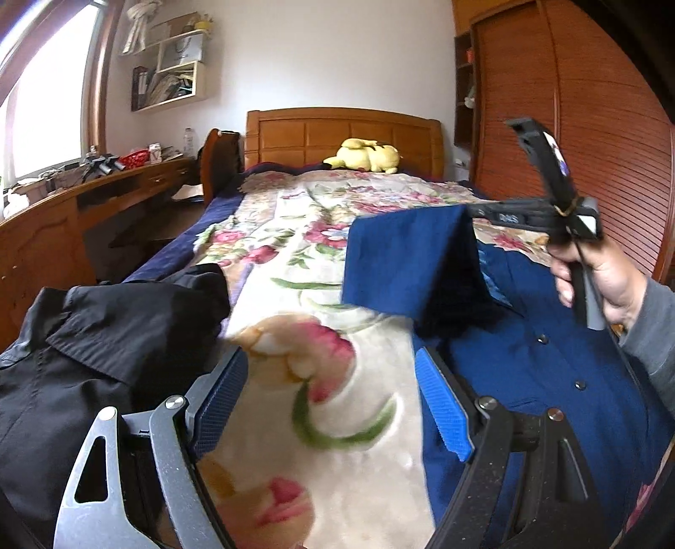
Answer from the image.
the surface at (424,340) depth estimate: 29.3 centimeters
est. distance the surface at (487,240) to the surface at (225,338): 71.7 centimeters
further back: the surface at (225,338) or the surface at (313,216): the surface at (313,216)
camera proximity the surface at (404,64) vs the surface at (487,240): the surface at (487,240)
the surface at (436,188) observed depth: 136.8 centimeters
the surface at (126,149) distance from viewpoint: 118.4 centimeters
